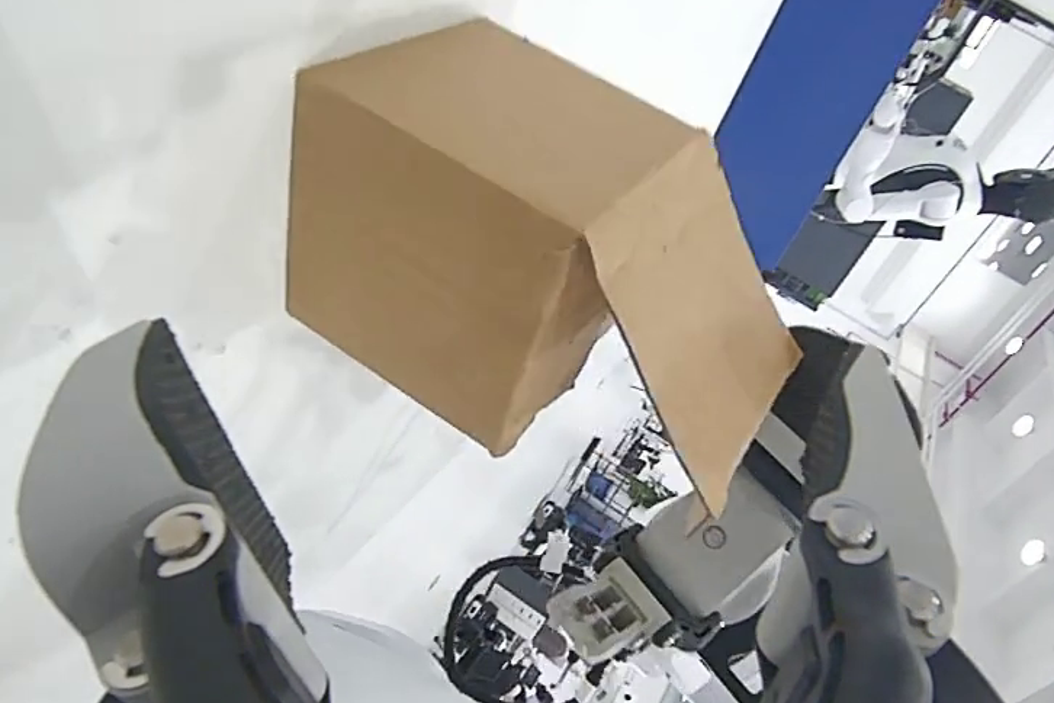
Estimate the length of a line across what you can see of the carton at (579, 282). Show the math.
True size: about 15.5 cm
Edges: (291, 135), (780, 386)
Size in pixels = sqrt((780 - 291)^2 + (386 - 135)^2) = 550 px
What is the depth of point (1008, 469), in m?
6.671
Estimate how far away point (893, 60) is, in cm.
95.1
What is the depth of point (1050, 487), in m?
6.167
